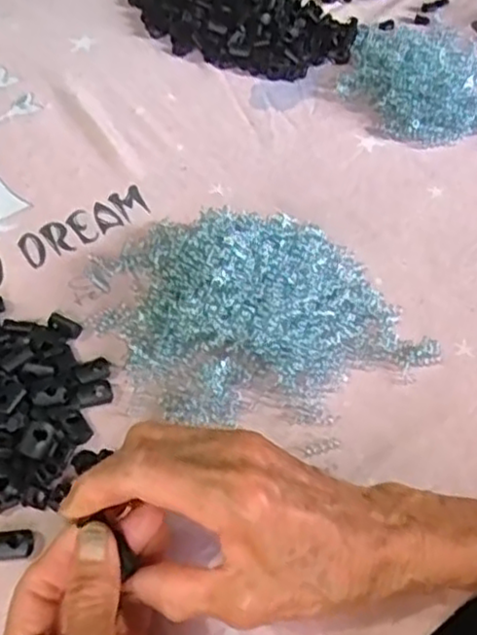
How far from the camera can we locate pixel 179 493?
0.271 metres

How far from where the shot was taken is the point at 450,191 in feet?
1.785

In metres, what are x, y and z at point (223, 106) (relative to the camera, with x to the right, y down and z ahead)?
(-0.013, -0.188, 0.618)

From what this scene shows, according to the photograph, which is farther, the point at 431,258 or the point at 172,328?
the point at 431,258

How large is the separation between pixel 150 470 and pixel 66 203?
1.017ft

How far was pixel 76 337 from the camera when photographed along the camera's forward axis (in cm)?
44.1

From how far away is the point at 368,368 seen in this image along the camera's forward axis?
42.9cm

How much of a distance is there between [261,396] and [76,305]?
0.142 metres

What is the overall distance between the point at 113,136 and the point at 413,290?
283 millimetres

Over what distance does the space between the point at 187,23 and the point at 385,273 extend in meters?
0.357

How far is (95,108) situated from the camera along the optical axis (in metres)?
0.608

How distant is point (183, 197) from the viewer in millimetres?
537

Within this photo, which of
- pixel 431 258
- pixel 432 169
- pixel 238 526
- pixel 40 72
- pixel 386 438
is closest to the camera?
pixel 238 526

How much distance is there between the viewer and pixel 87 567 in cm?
28.3

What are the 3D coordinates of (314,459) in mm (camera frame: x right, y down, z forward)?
(43, 79, 386)

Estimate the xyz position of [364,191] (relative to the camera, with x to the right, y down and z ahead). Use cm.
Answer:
(9.9, -9.9, 54.2)

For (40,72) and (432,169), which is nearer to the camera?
(432,169)

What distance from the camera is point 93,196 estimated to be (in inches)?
21.01

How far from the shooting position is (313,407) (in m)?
0.410

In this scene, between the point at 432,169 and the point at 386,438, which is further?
the point at 432,169

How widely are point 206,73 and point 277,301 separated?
324 millimetres

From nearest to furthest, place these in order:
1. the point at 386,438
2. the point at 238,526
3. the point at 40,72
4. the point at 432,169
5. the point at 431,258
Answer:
the point at 238,526 < the point at 386,438 < the point at 431,258 < the point at 432,169 < the point at 40,72

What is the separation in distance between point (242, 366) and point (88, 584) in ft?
0.574
